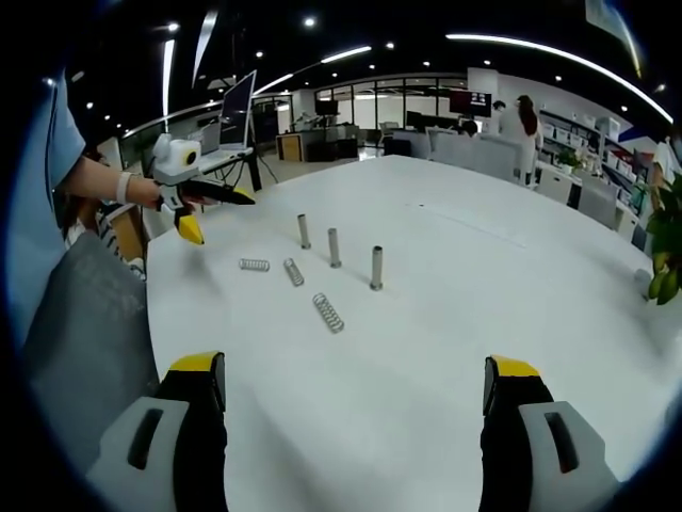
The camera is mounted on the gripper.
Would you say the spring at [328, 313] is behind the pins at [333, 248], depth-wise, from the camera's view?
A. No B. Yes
A
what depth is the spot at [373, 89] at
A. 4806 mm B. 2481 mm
A
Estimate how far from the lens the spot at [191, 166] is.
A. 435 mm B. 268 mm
B
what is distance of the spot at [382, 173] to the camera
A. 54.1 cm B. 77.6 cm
B
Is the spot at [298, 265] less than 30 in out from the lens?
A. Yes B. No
A
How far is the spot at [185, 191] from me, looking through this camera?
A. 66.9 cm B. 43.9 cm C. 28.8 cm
C
